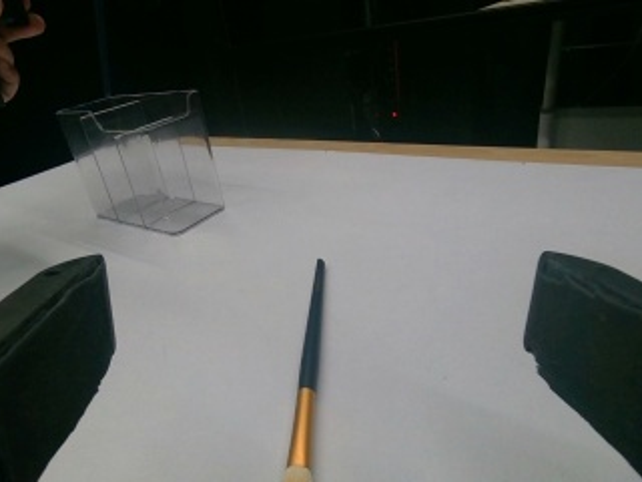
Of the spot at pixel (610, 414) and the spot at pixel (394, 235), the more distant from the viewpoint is the spot at pixel (394, 235).
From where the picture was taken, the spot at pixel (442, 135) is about 71.5 inches away.
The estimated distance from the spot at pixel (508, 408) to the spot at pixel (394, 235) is 5.8 inches.
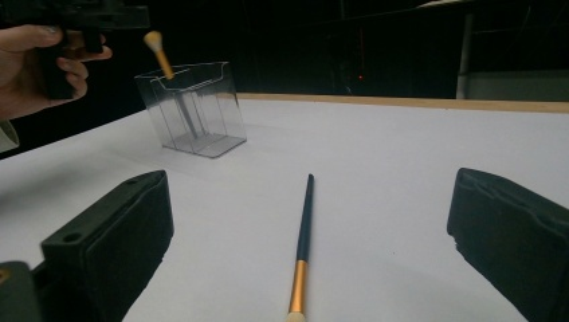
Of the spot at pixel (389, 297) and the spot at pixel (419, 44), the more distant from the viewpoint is the spot at pixel (419, 44).
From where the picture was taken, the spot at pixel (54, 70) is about 12.9 inches away.
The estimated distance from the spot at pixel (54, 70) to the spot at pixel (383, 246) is 15.2 inches.
